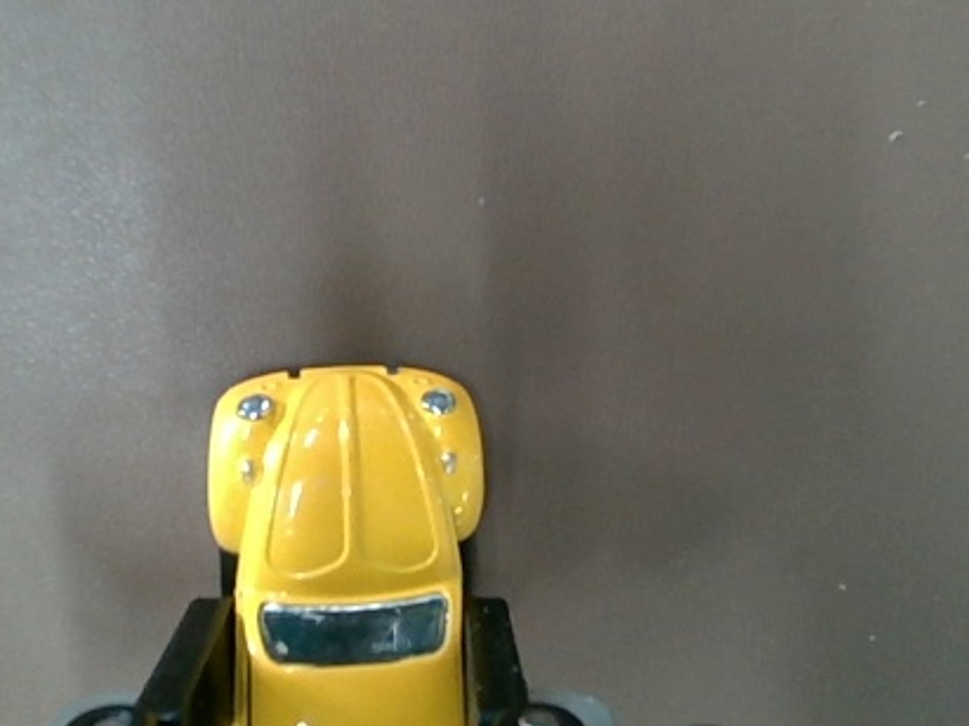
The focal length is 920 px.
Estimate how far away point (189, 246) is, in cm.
16.8
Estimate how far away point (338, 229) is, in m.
0.17
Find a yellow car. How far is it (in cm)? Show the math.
Pixel: (345, 470)
Endpoints: (236, 611), (460, 611)
Span in the image = 460 - 236 = 224 px
Actual span ≈ 3.5 cm
Distance from the camera = focal length × actual span / span in the image = 920 × 3.5 / 224 = 14.4 cm
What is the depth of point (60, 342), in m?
0.17
